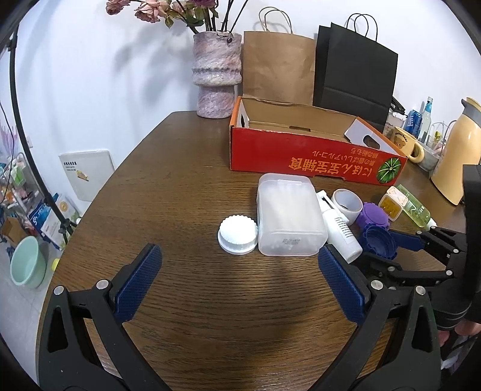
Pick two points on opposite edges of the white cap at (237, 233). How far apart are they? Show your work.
True span ≈ 4.0 cm
Edges: (236, 254), (238, 214)
Span in the image = √((238 − 236)² + (254 − 214)²) = 40 px
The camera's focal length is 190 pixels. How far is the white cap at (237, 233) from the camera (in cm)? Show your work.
Distance = focal length × true span / span in the image = 190 × 4.0 / 40 = 19.0 cm
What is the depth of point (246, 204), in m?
0.223
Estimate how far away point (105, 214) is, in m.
0.192
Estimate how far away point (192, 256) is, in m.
0.164
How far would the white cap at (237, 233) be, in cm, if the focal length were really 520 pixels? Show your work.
Distance = focal length × true span / span in the image = 520 × 4.0 / 40 = 52.0 cm
